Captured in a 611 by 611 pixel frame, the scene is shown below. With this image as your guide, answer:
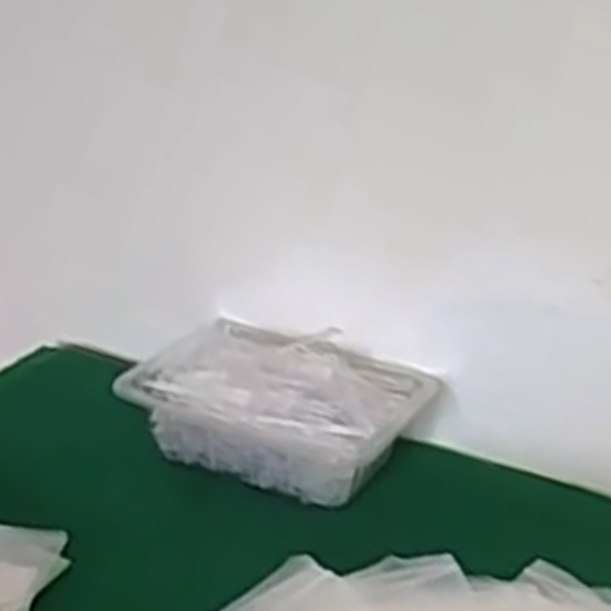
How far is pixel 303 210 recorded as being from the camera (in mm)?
917

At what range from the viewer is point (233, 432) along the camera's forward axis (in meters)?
0.743

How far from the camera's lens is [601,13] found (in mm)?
917

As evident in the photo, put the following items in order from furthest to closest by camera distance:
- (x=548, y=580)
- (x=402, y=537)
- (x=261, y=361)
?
(x=261, y=361) > (x=402, y=537) > (x=548, y=580)

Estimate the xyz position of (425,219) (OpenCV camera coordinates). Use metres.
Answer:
(0.088, -0.064, 0.912)

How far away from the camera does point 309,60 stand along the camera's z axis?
2.997 feet

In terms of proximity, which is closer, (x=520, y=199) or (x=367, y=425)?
(x=367, y=425)

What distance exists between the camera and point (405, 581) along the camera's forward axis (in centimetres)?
62.1

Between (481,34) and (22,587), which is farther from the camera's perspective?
(481,34)

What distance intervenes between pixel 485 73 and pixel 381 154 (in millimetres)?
96

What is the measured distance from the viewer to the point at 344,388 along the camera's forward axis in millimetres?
769

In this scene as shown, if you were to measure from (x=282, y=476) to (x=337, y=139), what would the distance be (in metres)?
0.289

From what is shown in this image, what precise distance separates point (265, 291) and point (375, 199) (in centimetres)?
11.1

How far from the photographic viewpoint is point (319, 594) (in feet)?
2.020

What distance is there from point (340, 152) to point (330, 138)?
0.013 meters

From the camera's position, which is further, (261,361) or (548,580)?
(261,361)

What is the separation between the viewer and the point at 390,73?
912mm

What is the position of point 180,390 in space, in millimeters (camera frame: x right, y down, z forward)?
(-78, 53, 770)

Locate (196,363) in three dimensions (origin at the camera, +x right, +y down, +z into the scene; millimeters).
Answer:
(-71, 38, 801)

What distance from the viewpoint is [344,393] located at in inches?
30.12

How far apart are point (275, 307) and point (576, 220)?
226mm

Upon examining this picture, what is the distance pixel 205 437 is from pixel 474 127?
1.063ft

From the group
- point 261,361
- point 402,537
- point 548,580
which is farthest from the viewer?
point 261,361
